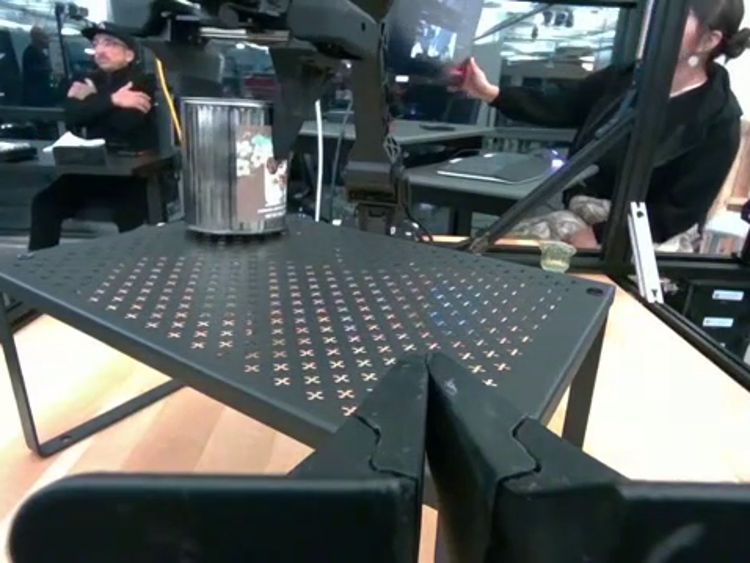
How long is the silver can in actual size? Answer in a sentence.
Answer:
I'd put the silver can at 9.1 cm.
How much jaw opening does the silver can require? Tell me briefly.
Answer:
Somewhere near 6.1 cm.
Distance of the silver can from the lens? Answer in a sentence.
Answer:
That's 34.0 cm.
